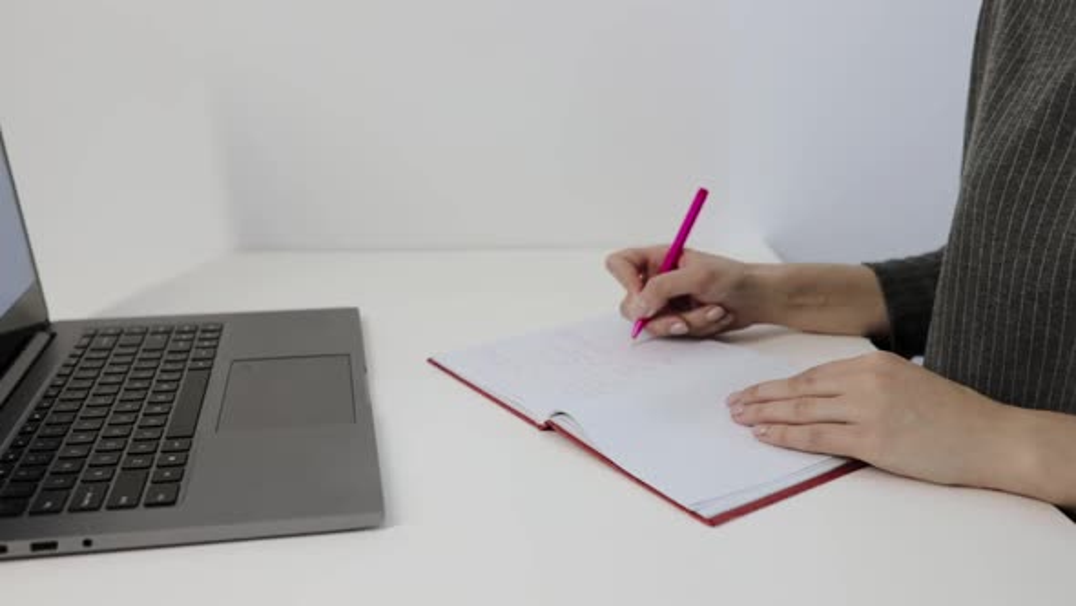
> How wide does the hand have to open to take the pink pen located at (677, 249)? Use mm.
Best guess: 10 mm.
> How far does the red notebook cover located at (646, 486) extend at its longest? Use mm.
I'd say 251 mm.
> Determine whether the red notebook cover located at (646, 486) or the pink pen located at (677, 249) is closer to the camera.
The red notebook cover.
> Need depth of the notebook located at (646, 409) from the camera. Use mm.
975 mm.
